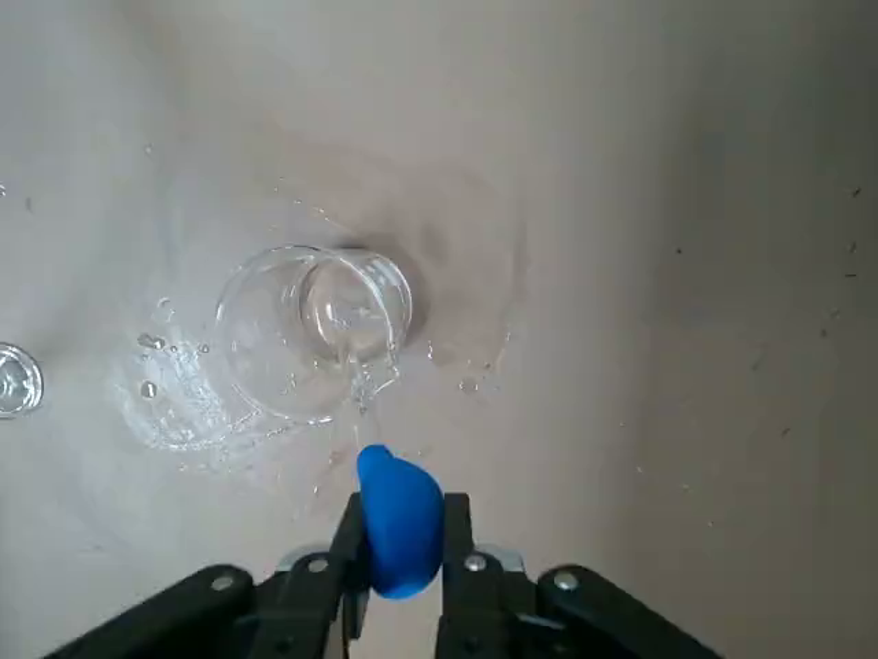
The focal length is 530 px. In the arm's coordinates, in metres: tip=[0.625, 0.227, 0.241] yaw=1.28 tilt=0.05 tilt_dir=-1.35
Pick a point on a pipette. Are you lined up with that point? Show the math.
Pipette: at (399, 522)
Going straight down, the gripper lands at: (411, 518)
Offset right in the image ≈ 0.000 m
Offset up in the image ≈ 0.011 m
Image right, in the arm's axes = (cos(yaw), sin(yaw)) = (cos(1.28), sin(1.28)) = (0.287, 0.958)
Image up, in the arm's axes = (-sin(yaw), cos(yaw)) = (-0.958, 0.287)
Move = offset right × image right + offset up × image up = 0.000 × (0.287, 0.958) + 0.011 × (-0.958, 0.287) = (-0.011, 0.003) m
New position = tip + move = (0.625, 0.227) + (-0.011, 0.003) = (0.614, 0.230) m
Length of the move = √((-0.011)² + 0.003²) = 0.011 m
Lined up (within 0.02 m)? 0.011 < 0.02, so yes
